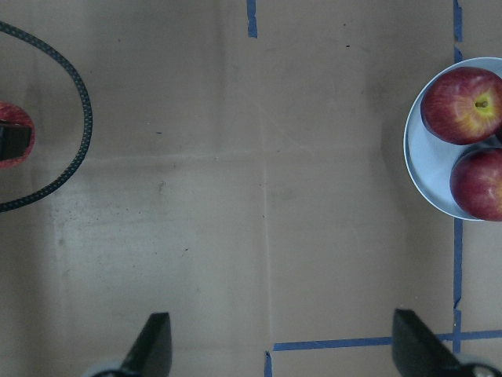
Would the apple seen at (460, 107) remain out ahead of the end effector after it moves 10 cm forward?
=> Yep
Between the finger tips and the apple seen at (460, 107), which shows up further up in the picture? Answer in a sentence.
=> The apple seen at (460, 107) is further up in the picture.
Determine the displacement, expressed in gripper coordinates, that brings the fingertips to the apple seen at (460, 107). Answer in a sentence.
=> Measured from the fingertips in the gripper's own frame, the apple seen at (460, 107) lies 19 cm right, 12 cm up and 20 cm forward.
